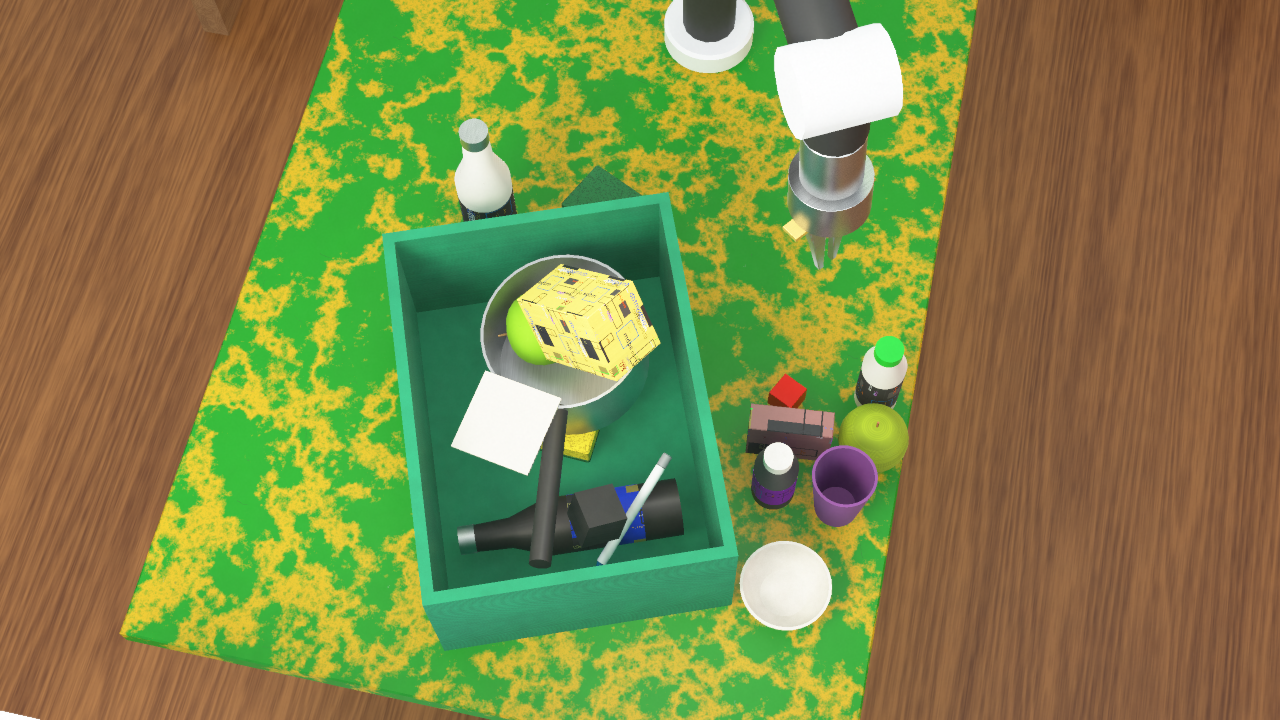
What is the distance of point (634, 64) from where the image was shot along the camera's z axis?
1.981 meters

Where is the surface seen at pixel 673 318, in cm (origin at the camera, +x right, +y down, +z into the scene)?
(3.6, -4.4, 175.0)

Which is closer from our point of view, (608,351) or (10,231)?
(608,351)

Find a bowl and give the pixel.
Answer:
(785,585)

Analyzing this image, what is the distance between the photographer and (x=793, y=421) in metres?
1.712

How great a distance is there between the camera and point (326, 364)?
182.4 centimetres

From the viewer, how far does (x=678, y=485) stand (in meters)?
1.757

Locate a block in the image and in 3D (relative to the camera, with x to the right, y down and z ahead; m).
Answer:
[596, 515], at (-0.043, 0.154, 1.628)

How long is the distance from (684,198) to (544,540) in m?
0.502

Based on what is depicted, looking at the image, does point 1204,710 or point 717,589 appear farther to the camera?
point 1204,710

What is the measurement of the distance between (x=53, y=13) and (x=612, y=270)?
1836 mm

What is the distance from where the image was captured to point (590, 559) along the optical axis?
1.725m

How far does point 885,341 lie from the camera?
66.46 inches

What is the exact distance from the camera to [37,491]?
2698 millimetres

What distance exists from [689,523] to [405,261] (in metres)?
0.408

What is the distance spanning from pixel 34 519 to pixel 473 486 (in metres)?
1.230

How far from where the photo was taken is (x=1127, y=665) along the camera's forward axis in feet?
8.389

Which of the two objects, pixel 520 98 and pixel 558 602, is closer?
pixel 558 602

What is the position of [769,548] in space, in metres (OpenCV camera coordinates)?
(0.134, 0.195, 1.701)
